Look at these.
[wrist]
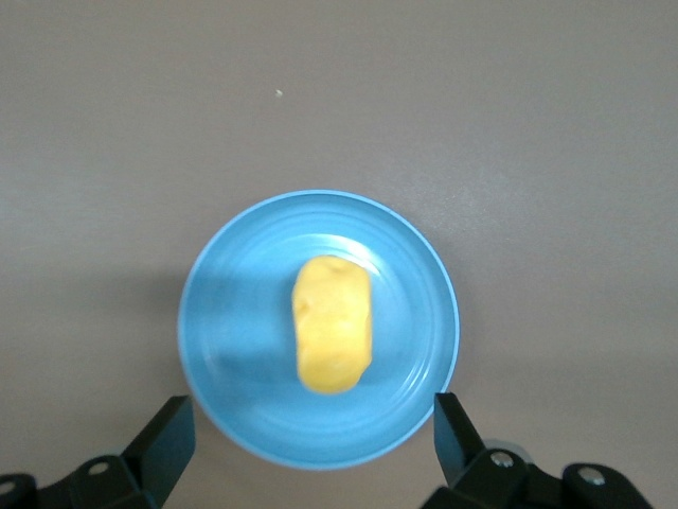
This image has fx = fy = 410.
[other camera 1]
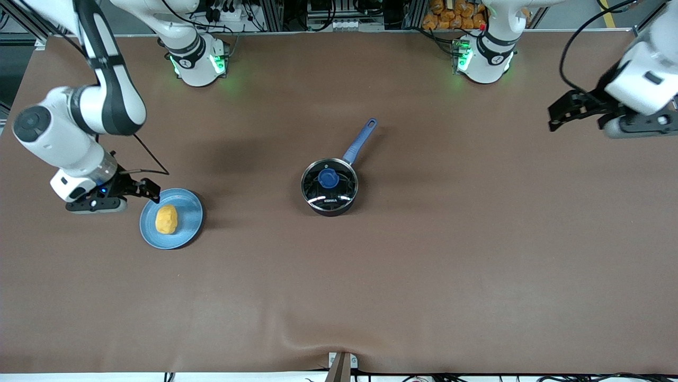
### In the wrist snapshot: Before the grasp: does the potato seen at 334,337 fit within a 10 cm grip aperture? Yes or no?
yes

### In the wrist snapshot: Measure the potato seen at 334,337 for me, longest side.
8.9 cm

